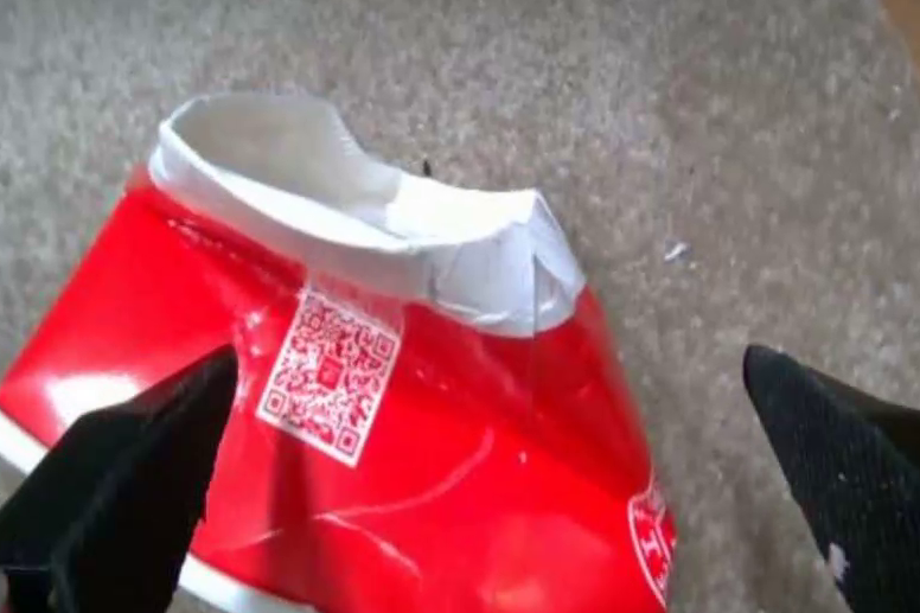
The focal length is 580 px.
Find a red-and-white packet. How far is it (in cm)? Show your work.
Location: (439, 513)
Edges: (96, 239), (670, 566)
Apparent span = sqrt((670 - 96)**2 + (566 - 239)**2) = 661 px
True span ~ 14.9 cm
Depth = focal length * true span / apparent span = 580 * 14.9 / 661 = 13.1 cm
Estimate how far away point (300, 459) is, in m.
0.13
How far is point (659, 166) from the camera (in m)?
0.18
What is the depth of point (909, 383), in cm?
15.9
